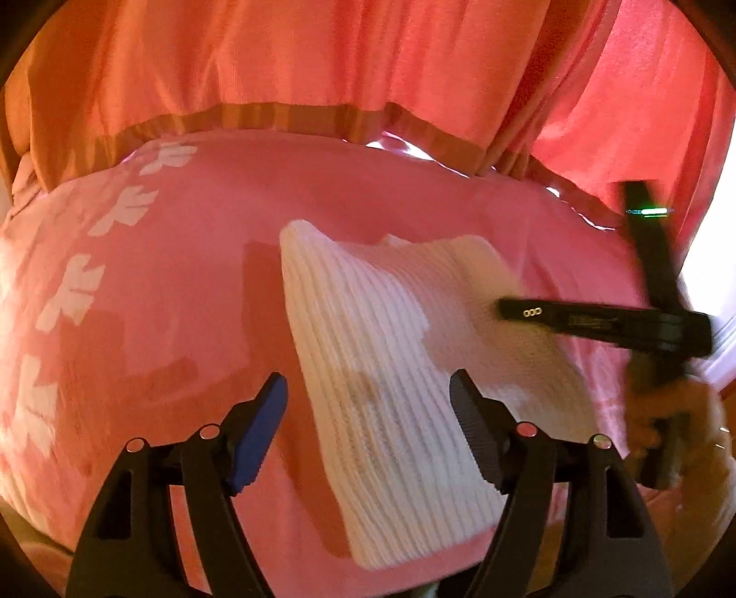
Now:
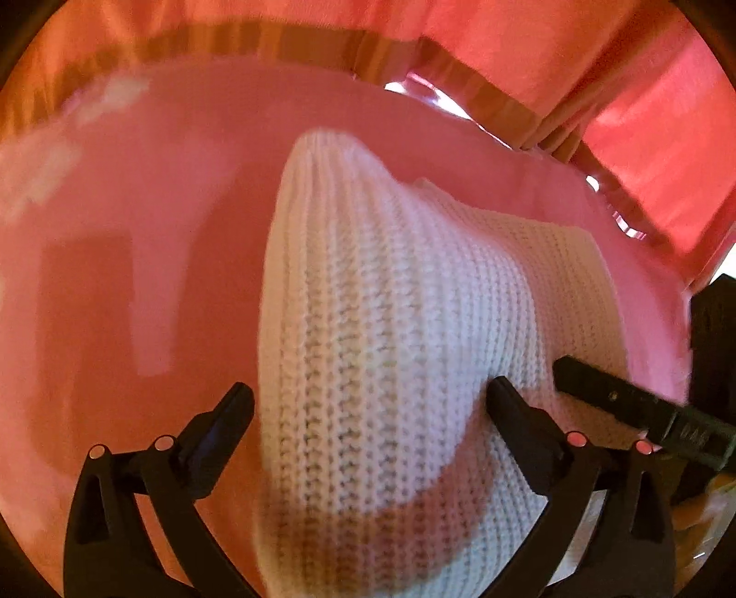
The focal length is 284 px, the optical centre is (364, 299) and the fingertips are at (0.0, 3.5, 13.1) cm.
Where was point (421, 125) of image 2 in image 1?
[395, 175]
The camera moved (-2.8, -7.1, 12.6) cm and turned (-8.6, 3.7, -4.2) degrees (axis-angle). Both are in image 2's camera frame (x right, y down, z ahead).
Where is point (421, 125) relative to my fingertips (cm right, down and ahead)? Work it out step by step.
Same point in image 1: (395, 175)
Lens distortion: too large to triangulate
Depth ≈ 26.4 cm
Right of the camera ≈ 6.2 cm
Down from the camera ≈ -18.9 cm
Offset = (right, down, depth) - fingertips = (6.2, -18.9, 26.4) - (0.0, 3.5, 13.1) = (6.2, -22.4, 13.3) cm
Would the fingertips close on that exact spot? no
